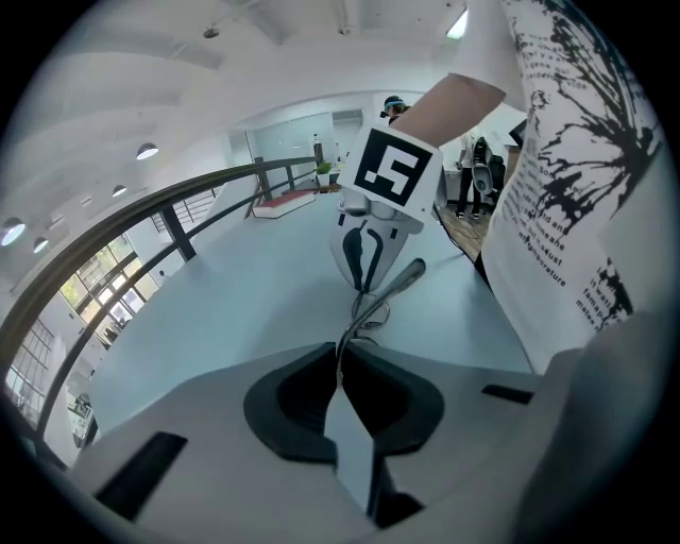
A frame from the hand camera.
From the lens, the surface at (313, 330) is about 20.9 centimetres away.
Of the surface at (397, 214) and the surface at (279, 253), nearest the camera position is the surface at (397, 214).
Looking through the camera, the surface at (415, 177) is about 11.7 centimetres away.
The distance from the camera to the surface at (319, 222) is 52.9 centimetres.
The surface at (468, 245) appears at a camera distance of 165.5 centimetres.
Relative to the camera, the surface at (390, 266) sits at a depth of 20.7 centimetres.
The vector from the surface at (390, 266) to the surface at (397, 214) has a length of 7.3 centimetres.
